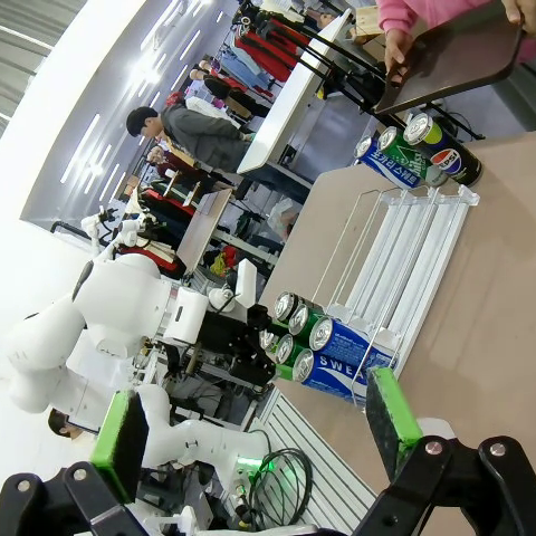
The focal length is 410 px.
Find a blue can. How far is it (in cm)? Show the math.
Location: (367, 153)
Endpoints: (358, 143), (411, 187)
Apparent size = √((411 - 358)² + (187 - 143)²) = 69 px
True size ≈ 13.2 cm
Depth = focal length · true size / apparent size = 410 · 13.2 / 69 = 78.4 cm
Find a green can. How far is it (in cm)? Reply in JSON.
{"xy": [395, 147], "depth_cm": 64.2}
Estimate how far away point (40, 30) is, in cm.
367.4
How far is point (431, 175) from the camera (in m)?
0.67
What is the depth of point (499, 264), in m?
0.50
